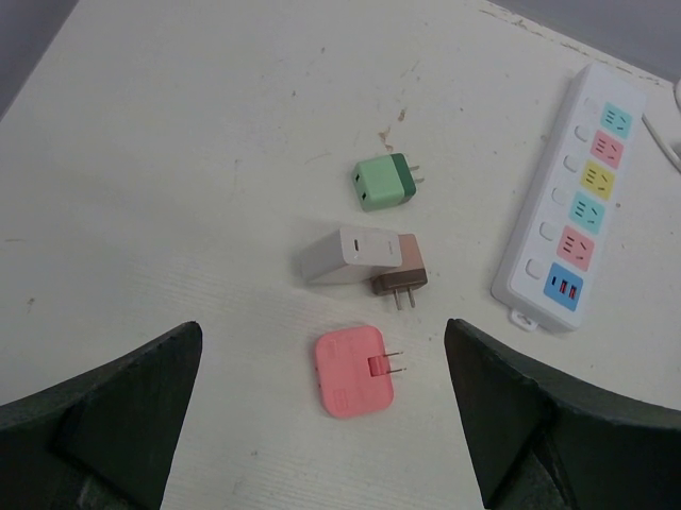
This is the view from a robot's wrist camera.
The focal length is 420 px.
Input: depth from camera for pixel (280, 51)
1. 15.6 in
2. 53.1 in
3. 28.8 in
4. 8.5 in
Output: 1
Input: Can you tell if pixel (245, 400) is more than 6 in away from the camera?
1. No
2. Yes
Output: 2
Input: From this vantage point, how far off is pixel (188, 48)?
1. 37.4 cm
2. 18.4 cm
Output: 1
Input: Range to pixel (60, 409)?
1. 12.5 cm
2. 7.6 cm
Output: 2
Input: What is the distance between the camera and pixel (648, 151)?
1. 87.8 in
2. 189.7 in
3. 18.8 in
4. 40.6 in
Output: 3
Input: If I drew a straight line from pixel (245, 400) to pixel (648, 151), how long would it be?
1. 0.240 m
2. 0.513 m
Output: 2
